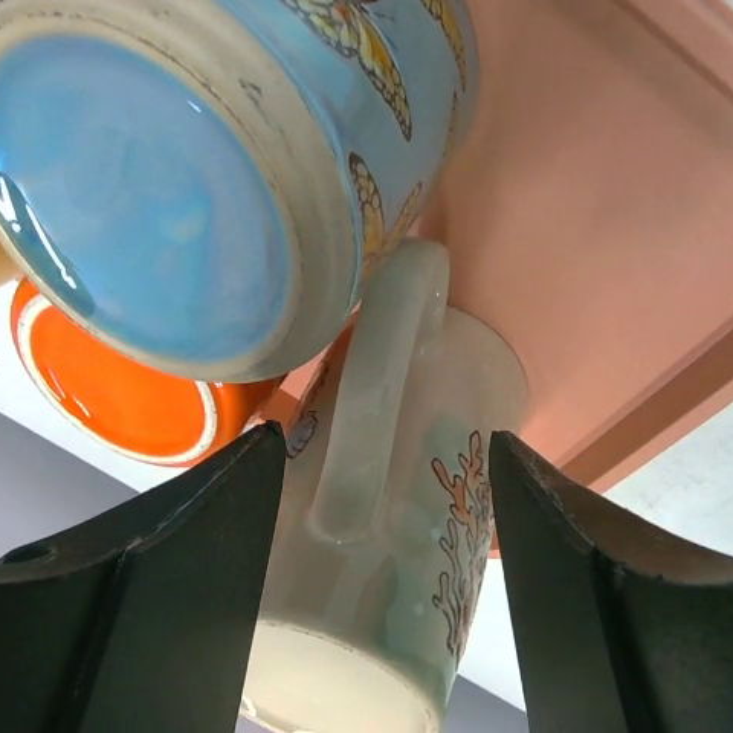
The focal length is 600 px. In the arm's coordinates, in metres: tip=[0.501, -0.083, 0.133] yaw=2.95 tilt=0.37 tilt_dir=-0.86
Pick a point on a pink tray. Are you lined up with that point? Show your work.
Pink tray: pixel (680, 229)
Where the gripper would land: (408, 391)
Offset right in the image ≈ 0.068 m
Offset up in the image ≈ 0.021 m
Image right, in the arm's axes = (cos(yaw), sin(yaw)) = (cos(2.95), sin(2.95)) = (-0.982, 0.190)
Image up, in the arm's axes = (-sin(yaw), cos(yaw)) = (-0.190, -0.982)
Move = offset right × image right + offset up × image up = 0.068 × (-0.982, 0.190) + 0.021 × (-0.190, -0.982) = (-0.071, -0.008) m
Goal = tip + move = (0.501, -0.083) + (-0.071, -0.008) = (0.430, -0.091) m
Length of the move = √((-0.071)² + (-0.008)²) = 0.071 m
Lined up (within 0.02 m)? 0.071 ≥ 0.02, so no
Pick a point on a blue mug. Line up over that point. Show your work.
Blue mug: pixel (177, 168)
Where the gripper would land: (408, 391)
Offset right in the image ≈ -0.028 m
Offset up in the image ≈ 0.071 m
Image right, in the arm's axes = (cos(yaw), sin(yaw)) = (cos(2.95), sin(2.95)) = (-0.982, 0.190)
Image up, in the arm's axes = (-sin(yaw), cos(yaw)) = (-0.190, -0.982)
Move = offset right × image right + offset up × image up = -0.028 × (-0.982, 0.190) + 0.071 × (-0.190, -0.982) = (0.014, -0.075) m
Goal = tip + move = (0.501, -0.083) + (0.014, -0.075) = (0.515, -0.158) m
Length of the move = √(0.014² + (-0.075)²) = 0.076 m
Lined up before moving (within 0.02 m)? 0.076 ≥ 0.02, so no
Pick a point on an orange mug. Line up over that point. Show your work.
Orange mug: pixel (116, 397)
Where the gripper would land: (408, 391)
Offset right in the image ≈ -0.098 m
Offset up in the image ≈ -0.021 m
Image right, in the arm's axes = (cos(yaw), sin(yaw)) = (cos(2.95), sin(2.95)) = (-0.982, 0.190)
Image up, in the arm's axes = (-sin(yaw), cos(yaw)) = (-0.190, -0.982)
Move = offset right × image right + offset up × image up = -0.098 × (-0.982, 0.190) + (-0.021) × (-0.190, -0.982) = (0.100, 0.002) m
Goal = tip + move = (0.501, -0.083) + (0.100, 0.002) = (0.601, -0.081) m
Length of the move = √(0.100² + 0.002²) = 0.100 m
Lined up before moving (within 0.02 m)? 0.100 ≥ 0.02, so no
